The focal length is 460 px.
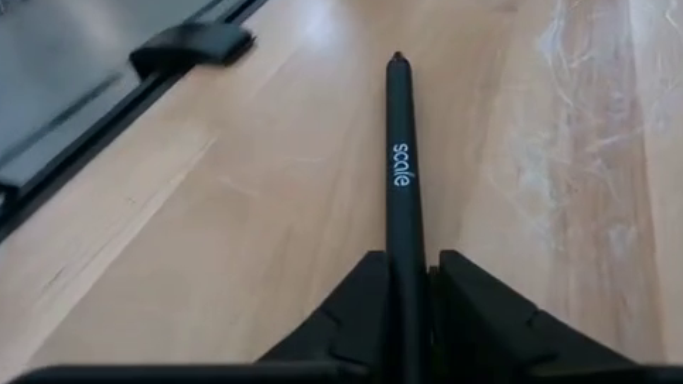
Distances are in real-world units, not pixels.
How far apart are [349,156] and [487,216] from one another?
37mm

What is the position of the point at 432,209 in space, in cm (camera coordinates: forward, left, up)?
(9.6, -1.9, -0.4)

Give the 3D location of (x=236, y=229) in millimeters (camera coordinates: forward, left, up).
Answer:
(104, 23, -8)

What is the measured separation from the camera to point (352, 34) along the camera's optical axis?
0.149 metres

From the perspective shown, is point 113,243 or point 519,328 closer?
point 519,328

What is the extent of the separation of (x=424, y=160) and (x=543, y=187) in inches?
1.05

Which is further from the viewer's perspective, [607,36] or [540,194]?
[607,36]

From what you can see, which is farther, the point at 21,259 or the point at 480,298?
the point at 21,259

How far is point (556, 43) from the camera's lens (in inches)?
5.03

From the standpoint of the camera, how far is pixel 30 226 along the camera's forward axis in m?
0.116

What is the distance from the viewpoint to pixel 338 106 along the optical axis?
0.126m

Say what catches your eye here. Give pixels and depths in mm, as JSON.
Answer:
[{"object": "black pen", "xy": [400, 205], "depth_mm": 91}]

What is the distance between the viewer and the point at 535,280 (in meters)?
0.082

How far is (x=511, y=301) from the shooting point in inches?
2.87

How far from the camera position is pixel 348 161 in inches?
4.41

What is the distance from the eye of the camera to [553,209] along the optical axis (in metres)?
0.091

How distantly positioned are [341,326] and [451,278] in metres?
0.022
